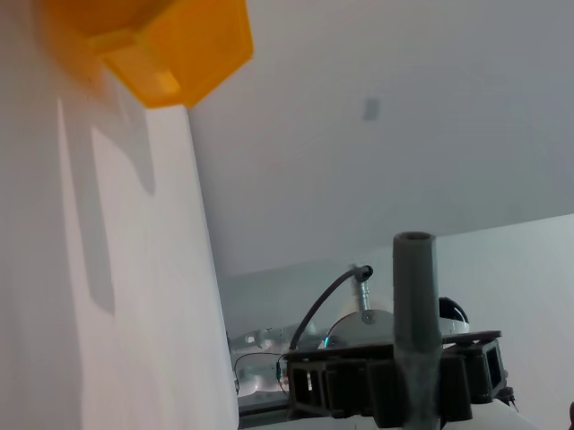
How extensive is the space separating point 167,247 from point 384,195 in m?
0.36

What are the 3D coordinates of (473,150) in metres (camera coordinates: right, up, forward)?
(0.271, 0.095, 0.774)

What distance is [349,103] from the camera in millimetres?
779

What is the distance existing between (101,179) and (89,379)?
142 millimetres

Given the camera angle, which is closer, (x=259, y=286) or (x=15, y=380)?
(x=15, y=380)

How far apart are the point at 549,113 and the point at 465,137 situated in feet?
0.39

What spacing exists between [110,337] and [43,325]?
0.277 feet

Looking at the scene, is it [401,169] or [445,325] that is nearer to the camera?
[401,169]

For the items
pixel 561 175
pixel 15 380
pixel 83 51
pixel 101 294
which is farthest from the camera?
pixel 561 175

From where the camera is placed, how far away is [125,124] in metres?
0.47

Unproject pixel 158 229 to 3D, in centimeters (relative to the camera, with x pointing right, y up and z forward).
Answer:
(-11.4, -1.2, 50.9)

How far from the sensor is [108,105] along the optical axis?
17.11 inches

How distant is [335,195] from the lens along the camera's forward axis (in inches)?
30.73

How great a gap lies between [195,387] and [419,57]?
0.54 m

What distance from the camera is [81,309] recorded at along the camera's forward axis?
12.55 inches

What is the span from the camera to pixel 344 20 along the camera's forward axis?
779mm

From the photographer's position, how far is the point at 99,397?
0.32 m

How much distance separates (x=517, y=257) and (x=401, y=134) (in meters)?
1.62

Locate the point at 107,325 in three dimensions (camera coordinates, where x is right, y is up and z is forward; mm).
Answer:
(-111, -70, 352)

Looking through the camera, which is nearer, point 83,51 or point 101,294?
point 101,294

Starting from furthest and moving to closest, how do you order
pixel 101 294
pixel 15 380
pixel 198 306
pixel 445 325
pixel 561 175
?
1. pixel 445 325
2. pixel 561 175
3. pixel 198 306
4. pixel 101 294
5. pixel 15 380

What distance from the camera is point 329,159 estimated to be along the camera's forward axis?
30.71 inches

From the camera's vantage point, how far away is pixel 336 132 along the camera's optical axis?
78.0 centimetres
